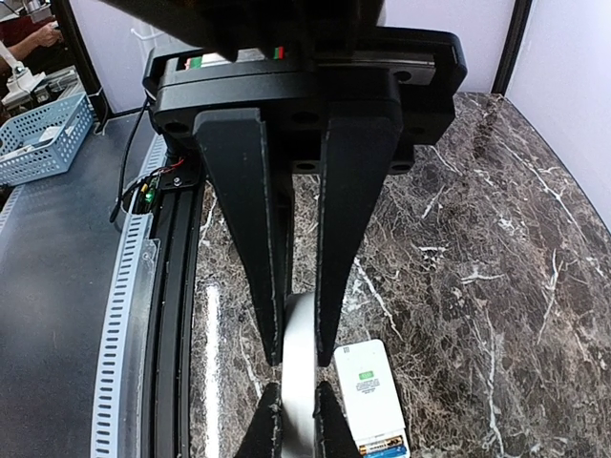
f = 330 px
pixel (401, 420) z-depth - 28 cm
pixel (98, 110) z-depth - 65 cm
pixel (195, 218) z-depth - 47 cm
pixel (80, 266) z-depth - 42 cm
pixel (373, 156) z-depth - 8 cm
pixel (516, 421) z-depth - 27 cm
